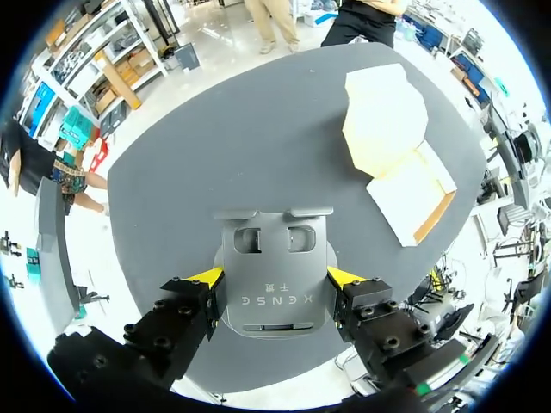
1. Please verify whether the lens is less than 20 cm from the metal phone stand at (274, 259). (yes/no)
yes
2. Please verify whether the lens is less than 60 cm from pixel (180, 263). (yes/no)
yes
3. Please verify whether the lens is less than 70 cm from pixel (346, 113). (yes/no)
yes
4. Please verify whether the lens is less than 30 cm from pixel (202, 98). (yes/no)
no
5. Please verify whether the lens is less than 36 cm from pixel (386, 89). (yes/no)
yes
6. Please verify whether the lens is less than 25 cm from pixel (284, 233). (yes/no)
yes
